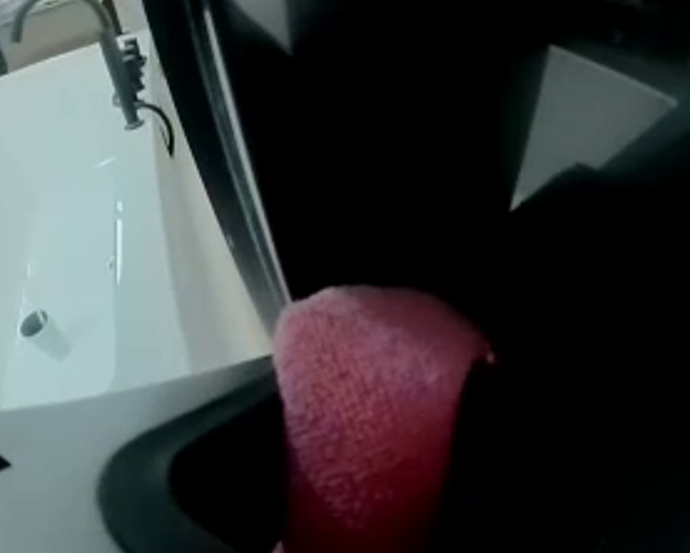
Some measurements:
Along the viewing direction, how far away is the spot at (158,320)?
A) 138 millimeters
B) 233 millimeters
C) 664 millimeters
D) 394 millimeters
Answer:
D
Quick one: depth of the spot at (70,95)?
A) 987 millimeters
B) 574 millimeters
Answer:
A
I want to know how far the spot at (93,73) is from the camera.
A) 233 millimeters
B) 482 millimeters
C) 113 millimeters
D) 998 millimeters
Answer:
D
